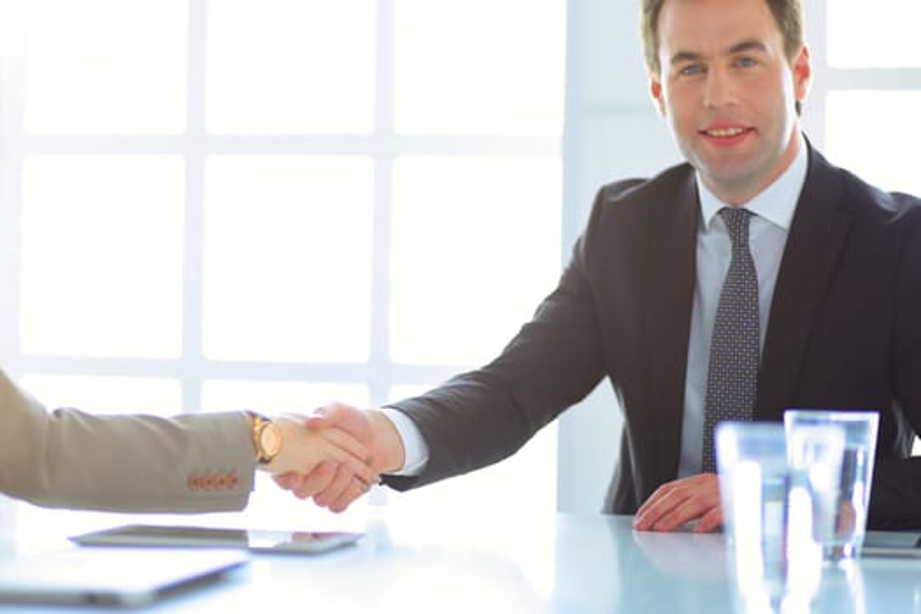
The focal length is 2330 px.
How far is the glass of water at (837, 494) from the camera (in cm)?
171.8
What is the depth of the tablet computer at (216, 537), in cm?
177.8
